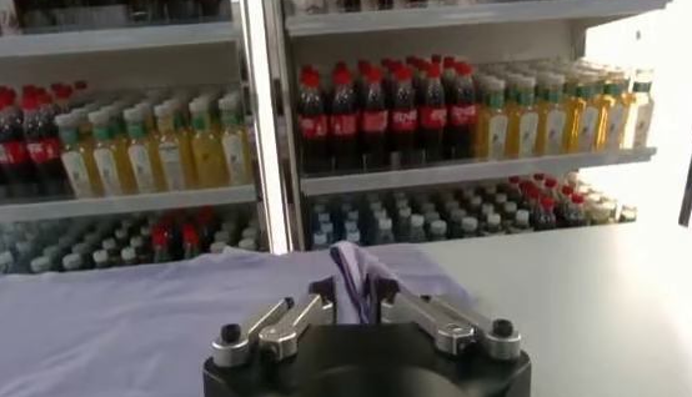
Question: Estimate depth: the spot at (145,23). (in metres)
Answer: approximately 0.878 m

Question: Find how much deeper the spot at (446,184) is than the spot at (685,95) in this image. (in metres)
Answer: approximately 0.298 m

Question: Can you tell me whether the spot at (70,270) or the spot at (229,75) is closer to the camera?
Answer: the spot at (70,270)

Question: Between the spot at (685,95) and the spot at (229,75), how far is it? (in metres)
Answer: approximately 1.176 m

